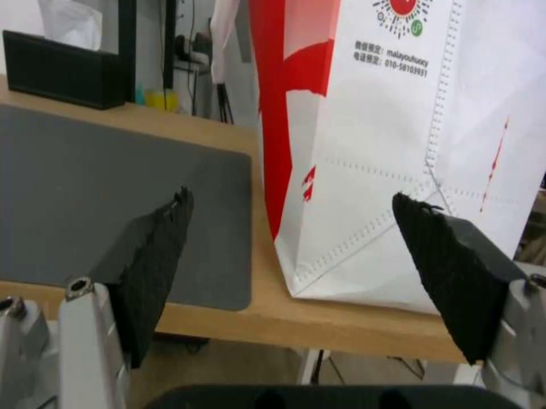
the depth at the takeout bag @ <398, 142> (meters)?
0.216 m.
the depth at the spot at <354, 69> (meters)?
0.208 m.
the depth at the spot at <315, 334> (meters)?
0.228 m.
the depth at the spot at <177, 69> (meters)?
1.677 m.
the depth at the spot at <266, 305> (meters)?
0.228 m.
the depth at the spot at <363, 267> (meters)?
0.230 m.
